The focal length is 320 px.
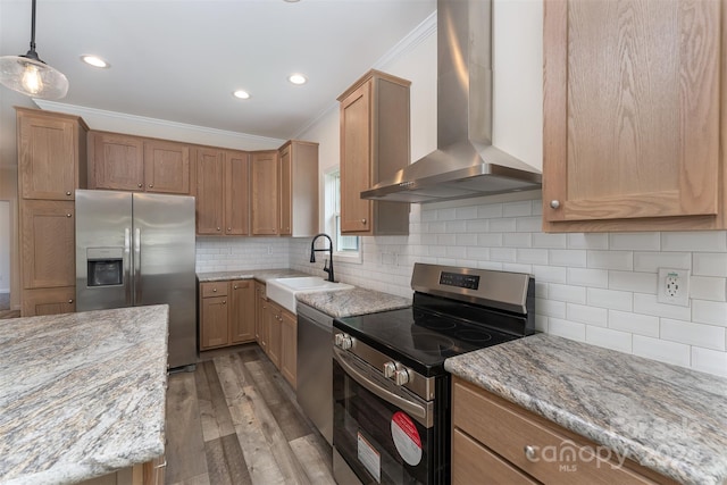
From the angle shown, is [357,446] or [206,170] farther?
[206,170]

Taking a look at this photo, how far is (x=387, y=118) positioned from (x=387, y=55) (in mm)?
636

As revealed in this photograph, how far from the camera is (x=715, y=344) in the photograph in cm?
101

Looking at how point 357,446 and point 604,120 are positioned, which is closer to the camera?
point 604,120

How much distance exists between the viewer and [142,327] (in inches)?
57.0

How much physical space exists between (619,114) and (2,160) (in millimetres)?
4698

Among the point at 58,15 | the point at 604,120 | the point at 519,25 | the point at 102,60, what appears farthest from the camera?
the point at 102,60

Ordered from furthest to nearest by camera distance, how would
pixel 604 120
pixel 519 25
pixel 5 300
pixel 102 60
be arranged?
1. pixel 5 300
2. pixel 102 60
3. pixel 519 25
4. pixel 604 120

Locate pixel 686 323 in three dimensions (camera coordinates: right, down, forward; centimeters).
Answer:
(109, 27, 107)

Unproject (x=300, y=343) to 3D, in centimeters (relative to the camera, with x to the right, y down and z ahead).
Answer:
(-46, 74, 230)

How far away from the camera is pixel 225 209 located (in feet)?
12.7

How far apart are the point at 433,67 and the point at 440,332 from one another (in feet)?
5.48

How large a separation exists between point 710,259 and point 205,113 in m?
4.12

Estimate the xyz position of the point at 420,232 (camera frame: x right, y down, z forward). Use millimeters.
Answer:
(394, -70, 2174)

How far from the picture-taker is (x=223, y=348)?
3.73m

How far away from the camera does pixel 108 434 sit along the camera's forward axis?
0.68 metres

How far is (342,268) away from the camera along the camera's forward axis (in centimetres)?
315

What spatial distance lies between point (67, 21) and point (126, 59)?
17.3 inches

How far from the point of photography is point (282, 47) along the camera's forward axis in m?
2.31

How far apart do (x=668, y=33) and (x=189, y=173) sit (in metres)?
4.01

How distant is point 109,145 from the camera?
3.31 metres

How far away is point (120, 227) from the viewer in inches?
115

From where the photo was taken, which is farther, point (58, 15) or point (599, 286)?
point (58, 15)
